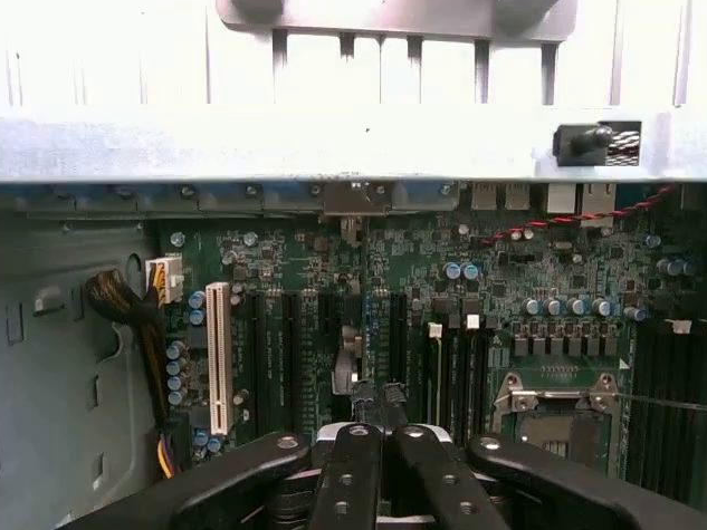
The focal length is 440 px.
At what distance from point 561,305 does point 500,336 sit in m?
0.039

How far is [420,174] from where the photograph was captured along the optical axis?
9.9 cm

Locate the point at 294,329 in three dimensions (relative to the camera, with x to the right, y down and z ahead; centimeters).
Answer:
(-3.3, 3.6, 24.7)

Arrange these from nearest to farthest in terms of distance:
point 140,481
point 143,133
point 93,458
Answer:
point 143,133
point 93,458
point 140,481

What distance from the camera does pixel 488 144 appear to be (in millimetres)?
99

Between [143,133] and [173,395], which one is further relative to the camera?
[173,395]

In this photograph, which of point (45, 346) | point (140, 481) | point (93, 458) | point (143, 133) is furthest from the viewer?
point (140, 481)

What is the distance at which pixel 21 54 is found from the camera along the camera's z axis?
254mm

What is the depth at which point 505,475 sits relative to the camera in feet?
0.307

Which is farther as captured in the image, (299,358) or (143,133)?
(299,358)

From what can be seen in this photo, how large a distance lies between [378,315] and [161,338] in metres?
0.124

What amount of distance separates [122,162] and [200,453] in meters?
0.208

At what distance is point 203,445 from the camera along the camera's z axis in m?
0.255

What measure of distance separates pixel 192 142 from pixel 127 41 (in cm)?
21.1

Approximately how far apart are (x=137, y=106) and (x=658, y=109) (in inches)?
4.57

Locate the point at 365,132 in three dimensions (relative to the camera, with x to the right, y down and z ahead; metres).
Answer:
(0.003, -0.030, 0.098)

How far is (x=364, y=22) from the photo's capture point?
0.831 feet

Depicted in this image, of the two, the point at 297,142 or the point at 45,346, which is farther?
the point at 45,346

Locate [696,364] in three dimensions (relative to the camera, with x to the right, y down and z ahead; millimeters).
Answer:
(199, 58, 252)

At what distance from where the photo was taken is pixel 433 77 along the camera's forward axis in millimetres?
260

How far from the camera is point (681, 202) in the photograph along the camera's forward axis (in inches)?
8.82

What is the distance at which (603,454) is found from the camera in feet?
0.853

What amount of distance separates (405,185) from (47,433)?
0.165m
